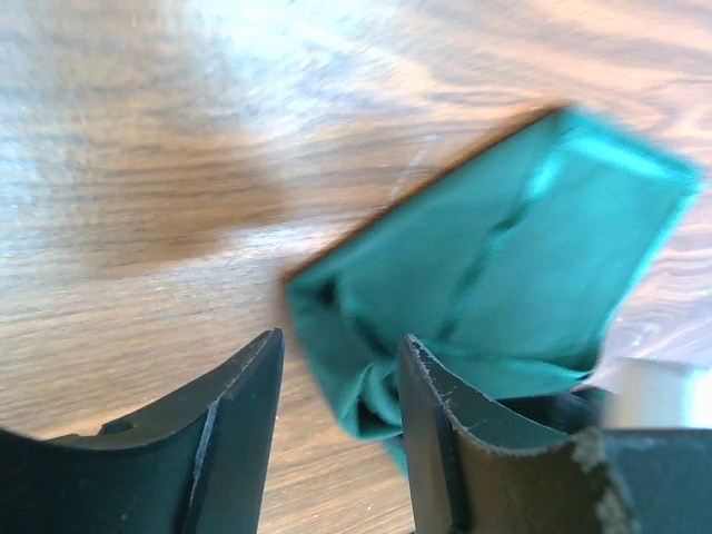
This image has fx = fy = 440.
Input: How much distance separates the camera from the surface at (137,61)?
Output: 13.4 centimeters
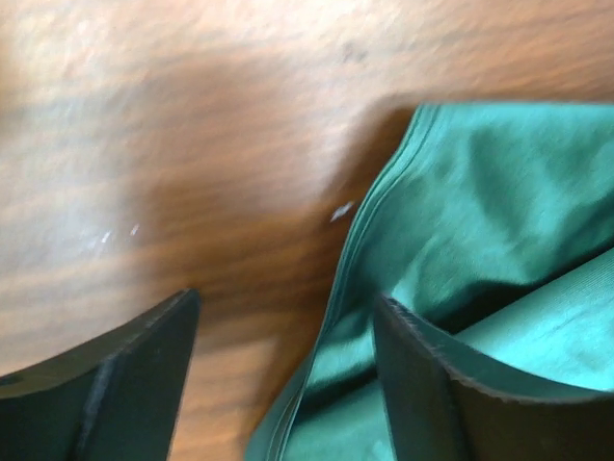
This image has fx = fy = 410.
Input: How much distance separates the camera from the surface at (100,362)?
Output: 8.0 centimeters
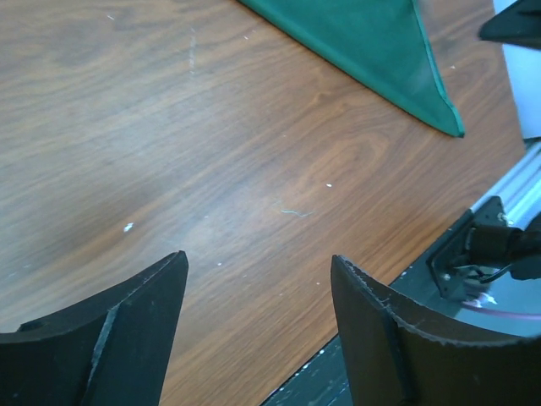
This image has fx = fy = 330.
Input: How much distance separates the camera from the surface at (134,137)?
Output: 27.3 centimeters
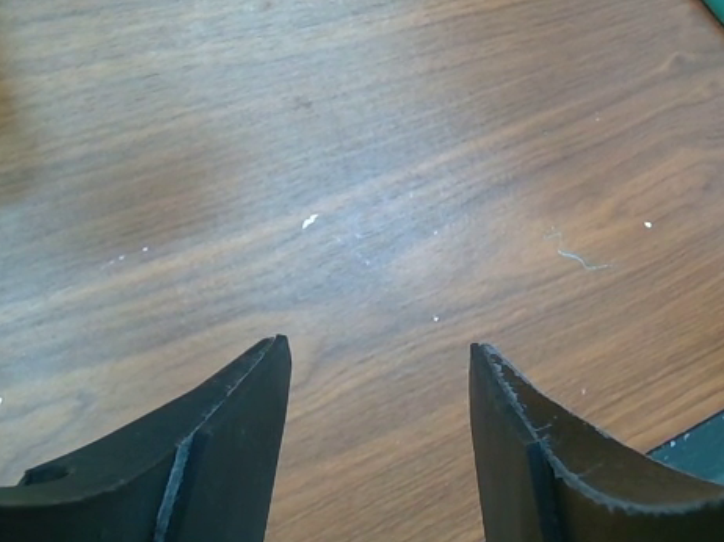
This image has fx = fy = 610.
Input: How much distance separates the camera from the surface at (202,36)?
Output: 26.0 centimeters
